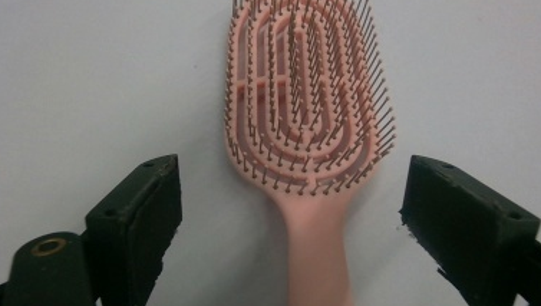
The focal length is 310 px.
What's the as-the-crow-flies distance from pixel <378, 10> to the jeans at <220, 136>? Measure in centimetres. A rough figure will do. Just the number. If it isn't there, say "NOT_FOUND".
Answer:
NOT_FOUND
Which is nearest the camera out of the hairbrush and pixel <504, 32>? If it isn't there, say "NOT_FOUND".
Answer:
hairbrush
